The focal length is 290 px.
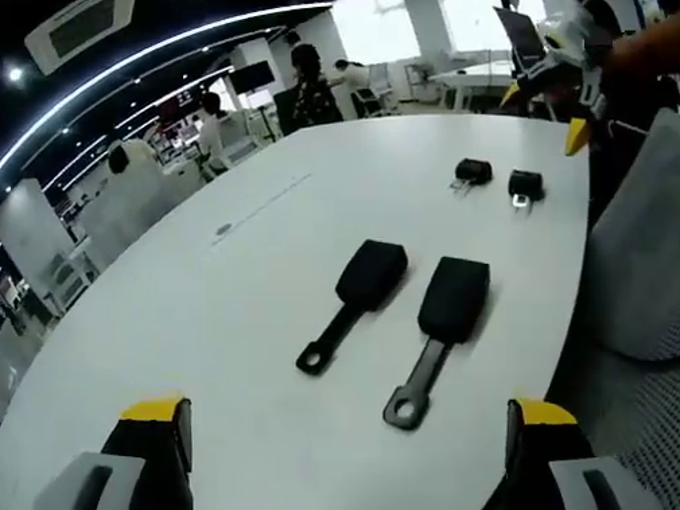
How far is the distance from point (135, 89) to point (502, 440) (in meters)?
6.83

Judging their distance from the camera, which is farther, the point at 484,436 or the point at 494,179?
the point at 494,179

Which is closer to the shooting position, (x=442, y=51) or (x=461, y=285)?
(x=461, y=285)

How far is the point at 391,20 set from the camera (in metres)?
3.43

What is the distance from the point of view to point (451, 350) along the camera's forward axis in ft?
0.70

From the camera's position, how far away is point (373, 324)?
263mm

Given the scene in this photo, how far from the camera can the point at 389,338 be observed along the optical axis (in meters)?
0.24

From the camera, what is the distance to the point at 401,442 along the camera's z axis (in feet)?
0.55

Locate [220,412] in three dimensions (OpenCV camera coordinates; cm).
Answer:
(-12.0, 15.4, 23.3)

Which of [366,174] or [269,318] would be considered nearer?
[269,318]

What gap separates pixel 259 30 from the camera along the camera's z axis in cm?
443.3

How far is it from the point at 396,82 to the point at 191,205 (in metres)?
4.40

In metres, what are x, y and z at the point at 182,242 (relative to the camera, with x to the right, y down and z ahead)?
(-0.391, -0.032, 0.631)

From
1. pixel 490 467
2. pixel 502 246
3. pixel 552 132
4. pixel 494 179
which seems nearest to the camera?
pixel 490 467

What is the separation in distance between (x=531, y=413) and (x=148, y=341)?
0.48m

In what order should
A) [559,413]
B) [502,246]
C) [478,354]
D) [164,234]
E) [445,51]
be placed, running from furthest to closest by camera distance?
[445,51], [164,234], [502,246], [478,354], [559,413]

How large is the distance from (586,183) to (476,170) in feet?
0.63

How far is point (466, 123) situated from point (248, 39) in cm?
634.6

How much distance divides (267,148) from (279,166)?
1.328ft

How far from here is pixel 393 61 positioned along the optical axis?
3.86 meters

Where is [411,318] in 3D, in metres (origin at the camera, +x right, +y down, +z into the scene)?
(0.066, 0.059, 0.255)

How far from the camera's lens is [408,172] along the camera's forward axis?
500 millimetres

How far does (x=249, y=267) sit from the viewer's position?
1.387ft
